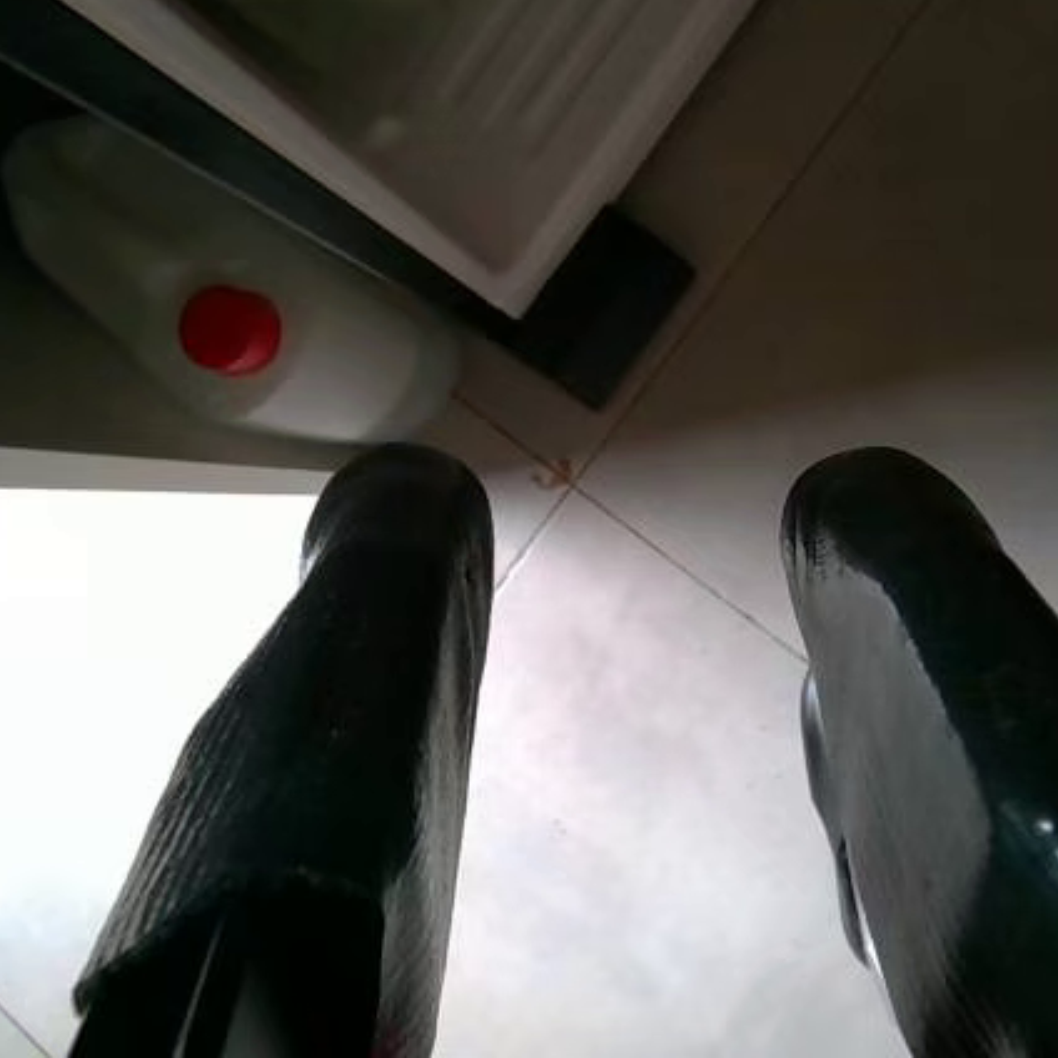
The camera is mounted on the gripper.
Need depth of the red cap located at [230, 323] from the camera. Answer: 45.3 centimeters.
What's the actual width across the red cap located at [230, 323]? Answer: Around 4.4 centimeters across.
